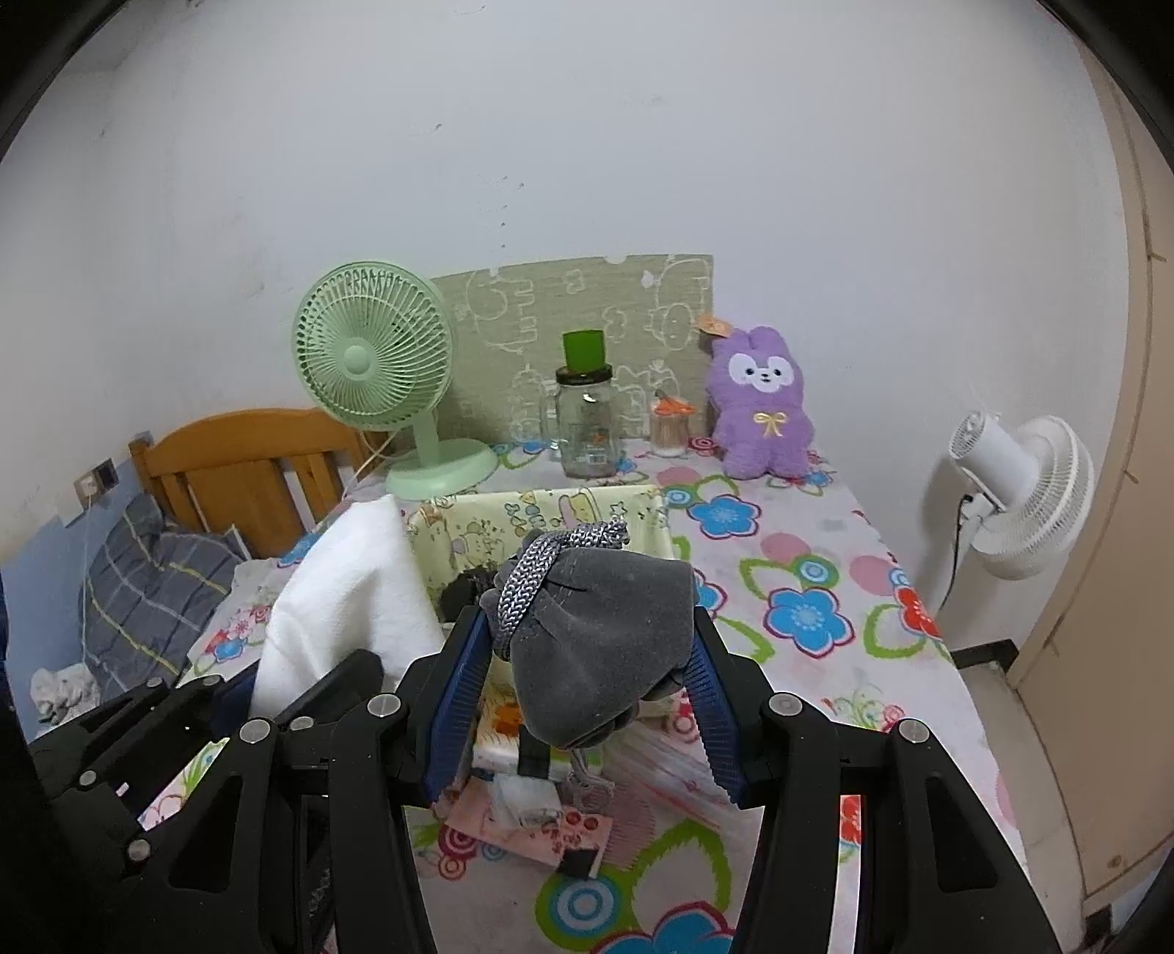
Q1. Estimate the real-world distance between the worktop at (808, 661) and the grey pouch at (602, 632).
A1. 27 cm

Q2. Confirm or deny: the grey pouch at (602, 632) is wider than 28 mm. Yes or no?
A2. yes

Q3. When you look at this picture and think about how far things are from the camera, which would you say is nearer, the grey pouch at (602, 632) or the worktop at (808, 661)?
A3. the grey pouch

